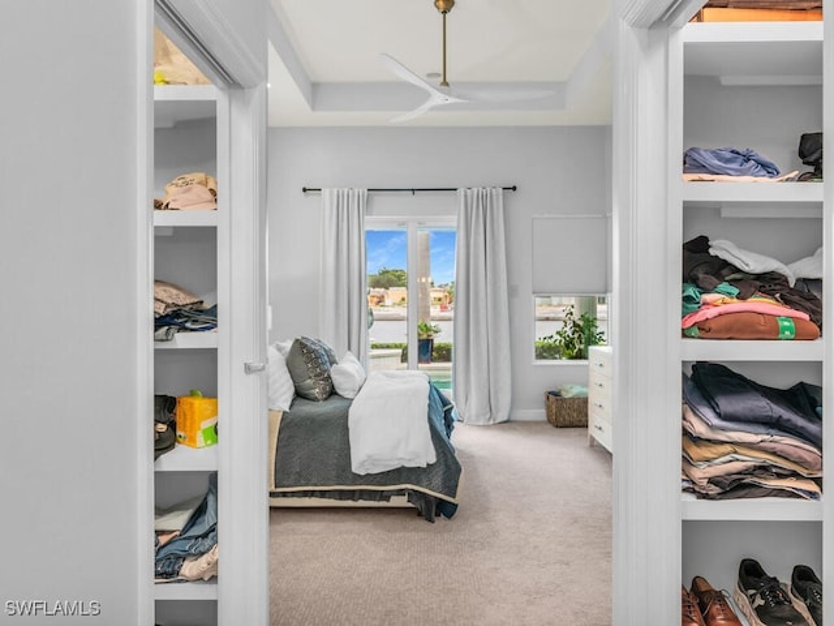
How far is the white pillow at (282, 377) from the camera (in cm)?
350.2
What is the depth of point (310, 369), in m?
3.648
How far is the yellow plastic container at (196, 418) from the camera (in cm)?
193.2
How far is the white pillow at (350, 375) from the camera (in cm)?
369.3
